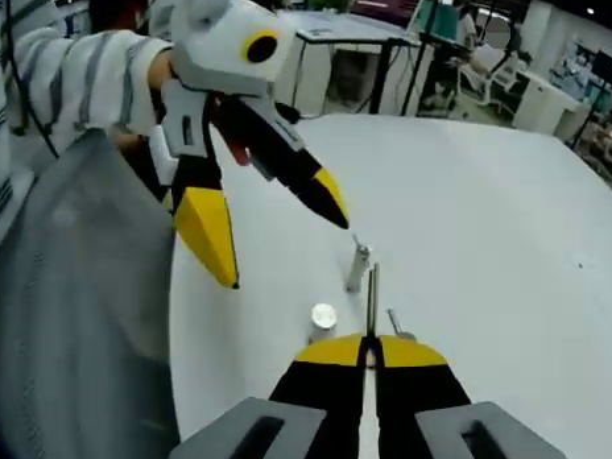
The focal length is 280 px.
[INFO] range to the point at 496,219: 36.2 cm
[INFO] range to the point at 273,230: 33.2 cm
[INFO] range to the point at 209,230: 12.3 cm
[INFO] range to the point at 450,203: 38.1 cm
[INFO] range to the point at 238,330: 24.6 cm
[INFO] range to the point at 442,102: 215.3 cm
